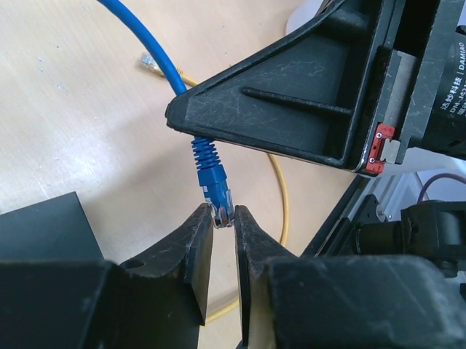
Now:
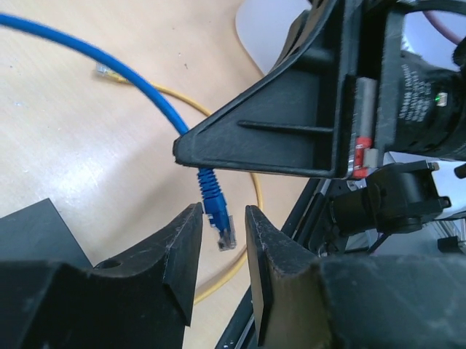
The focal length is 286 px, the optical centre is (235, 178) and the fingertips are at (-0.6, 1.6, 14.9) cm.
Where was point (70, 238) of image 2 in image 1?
[90, 237]
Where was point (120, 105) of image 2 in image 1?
[159, 99]
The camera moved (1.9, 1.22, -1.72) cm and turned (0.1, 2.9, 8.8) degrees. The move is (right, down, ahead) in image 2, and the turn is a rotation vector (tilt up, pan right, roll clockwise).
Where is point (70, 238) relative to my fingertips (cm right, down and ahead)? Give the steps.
In image 1: (90, 237)
Lens distortion: small
With the camera's turn undone = (90, 237) rotated by (-0.1, -2.9, -8.8) degrees = (83, 262)
Parallax in y = 262 - 238 = 24 px
Pixels from centre = 262 - 178 = 84 px
Depth = (focal length * move down - pixels from centre * move ahead) / parallax = (286 * 1.22 - 84 * (-1.72)) / 24 = (348.92 - (-144.48)) / 24 = 493.4 / 24 = 20.6 cm
Right of the camera: about -12.1 cm
Down from the camera: about 4.4 cm
From the fingertips = (right, down, depth) - fingertips = (-12.1, 4.4, 20.6) - (-0.6, 1.6, 14.9) = (-11.5, 2.8, 5.7) cm
Between the fingers? no
